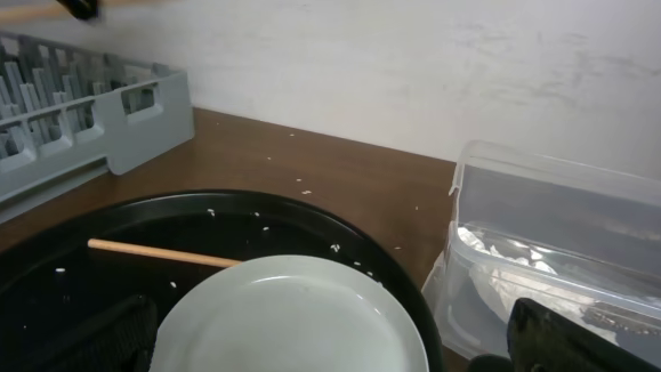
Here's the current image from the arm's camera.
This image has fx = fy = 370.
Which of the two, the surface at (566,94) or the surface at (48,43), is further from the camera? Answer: The surface at (48,43).
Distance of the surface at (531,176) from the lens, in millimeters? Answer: 370mm.
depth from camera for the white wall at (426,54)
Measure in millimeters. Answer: 548mm.
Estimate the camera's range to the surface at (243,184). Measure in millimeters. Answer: 481mm.
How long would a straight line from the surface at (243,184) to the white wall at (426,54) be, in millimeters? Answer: 328mm.
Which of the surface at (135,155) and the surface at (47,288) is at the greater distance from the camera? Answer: The surface at (135,155).
